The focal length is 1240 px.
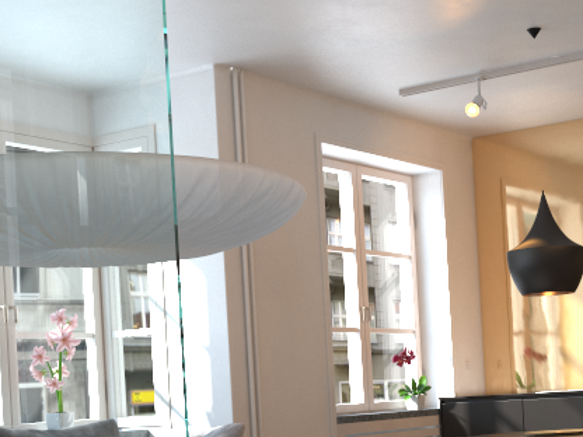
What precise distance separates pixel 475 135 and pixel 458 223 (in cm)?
68

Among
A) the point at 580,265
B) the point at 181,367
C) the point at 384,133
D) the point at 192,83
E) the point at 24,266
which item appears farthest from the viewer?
the point at 384,133

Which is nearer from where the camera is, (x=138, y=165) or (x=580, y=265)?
(x=138, y=165)

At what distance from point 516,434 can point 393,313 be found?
49555mm

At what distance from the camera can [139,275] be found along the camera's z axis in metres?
2.39

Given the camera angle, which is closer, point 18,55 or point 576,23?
point 18,55

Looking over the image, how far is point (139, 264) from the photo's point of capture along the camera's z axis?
240 centimetres

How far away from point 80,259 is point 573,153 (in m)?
6.70

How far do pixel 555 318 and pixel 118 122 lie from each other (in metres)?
6.67

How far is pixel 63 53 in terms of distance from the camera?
2.56m

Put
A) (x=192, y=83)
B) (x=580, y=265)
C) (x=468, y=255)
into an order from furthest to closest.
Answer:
(x=468, y=255) > (x=192, y=83) > (x=580, y=265)

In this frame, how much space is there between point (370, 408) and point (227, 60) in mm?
2579

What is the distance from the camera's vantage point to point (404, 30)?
256 inches

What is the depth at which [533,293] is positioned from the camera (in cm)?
649

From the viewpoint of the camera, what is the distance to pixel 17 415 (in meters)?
2.58

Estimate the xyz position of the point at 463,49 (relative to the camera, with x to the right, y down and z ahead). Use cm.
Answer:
(94, -91, 689)

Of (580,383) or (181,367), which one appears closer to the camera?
(181,367)

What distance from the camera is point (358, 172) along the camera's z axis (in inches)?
332

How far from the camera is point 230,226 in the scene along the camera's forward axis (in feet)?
12.9

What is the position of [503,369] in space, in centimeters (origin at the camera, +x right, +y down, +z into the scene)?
(154, 109, 890)

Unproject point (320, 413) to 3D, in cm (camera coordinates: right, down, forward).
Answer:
(17, 116, 736)

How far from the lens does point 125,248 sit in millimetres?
2422

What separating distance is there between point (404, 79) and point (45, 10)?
5026 millimetres
